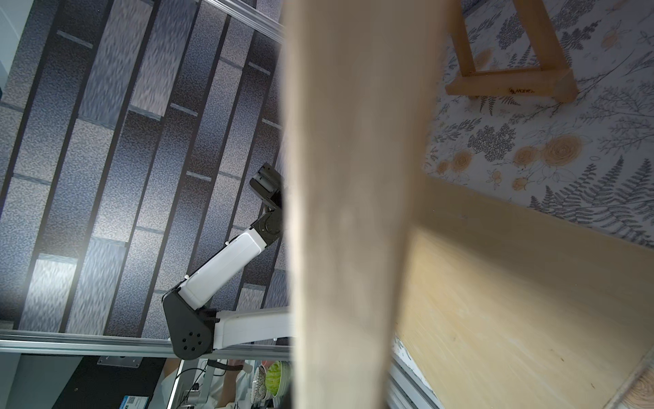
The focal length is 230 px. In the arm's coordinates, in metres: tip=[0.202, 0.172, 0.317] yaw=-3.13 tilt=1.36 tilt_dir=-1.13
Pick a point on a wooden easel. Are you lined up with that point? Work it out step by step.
Wooden easel: pixel (548, 80)
Where the gripper would land, going straight down: (628, 367)
Error right in the image ≈ 0.093 m, ignoring height (the point only appears left of the landing spot because of the viewpoint)
Error up in the image ≈ 0.275 m
Image right, in the arm's axes = (cos(yaw), sin(yaw)) = (cos(-3.13), sin(-3.13)) = (-1.000, -0.012)
Image up, in the arm's axes = (-sin(yaw), cos(yaw)) = (0.012, -1.000)
Move = error right × image right + error up × image up = 0.093 × (-1.000, -0.012) + 0.275 × (0.012, -1.000) = (-0.090, -0.276) m
New position = tip + move = (0.202, 0.172) + (-0.090, -0.276) = (0.112, -0.104) m
Distance to move = √((-0.090)² + (-0.276)²) = 0.290 m
Lined up (within 0.02 m)? 0.290 ≥ 0.02, so no
